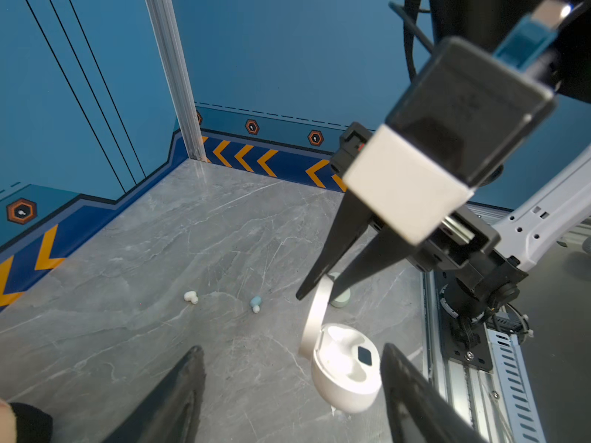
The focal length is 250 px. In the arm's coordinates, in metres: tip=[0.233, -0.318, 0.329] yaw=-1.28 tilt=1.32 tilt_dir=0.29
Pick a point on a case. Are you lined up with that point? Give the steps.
Case: at (346, 368)
Spot straight below the gripper: below the picture
Error right in the picture ≈ 0.032 m
Error up in the picture ≈ 0.016 m
Picture right, in the arm's axes = (cos(yaw), sin(yaw)) = (cos(-1.28), sin(-1.28)) = (0.287, -0.958)
Picture up, in the arm's axes = (-sin(yaw), cos(yaw)) = (0.958, 0.287)
Move = error right × picture right + error up × picture up = 0.032 × (0.287, -0.958) + 0.016 × (0.958, 0.287) = (0.025, -0.026) m
Target = tip + move = (0.233, -0.318) + (0.025, -0.026) = (0.258, -0.344) m
Length of the move = √(0.025² + (-0.026)²) = 0.036 m
Lined up (within 0.02 m)? 0.036 ≥ 0.02, so no
